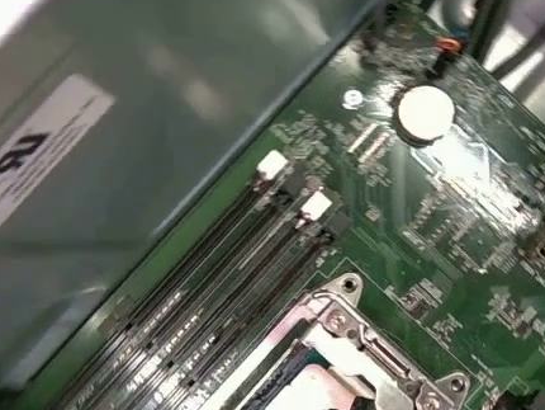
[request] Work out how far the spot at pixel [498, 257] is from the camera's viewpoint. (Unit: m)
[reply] Depth: 0.185 m.
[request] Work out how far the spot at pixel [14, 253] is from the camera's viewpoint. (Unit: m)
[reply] Depth: 0.103 m.
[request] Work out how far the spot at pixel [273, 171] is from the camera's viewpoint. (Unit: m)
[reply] Depth: 0.176 m.
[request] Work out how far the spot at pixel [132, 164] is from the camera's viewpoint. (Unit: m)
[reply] Depth: 0.119 m.
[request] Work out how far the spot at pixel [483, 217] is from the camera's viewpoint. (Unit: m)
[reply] Depth: 0.187 m.
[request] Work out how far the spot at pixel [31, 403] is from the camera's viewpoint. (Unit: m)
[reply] Depth: 0.189 m.
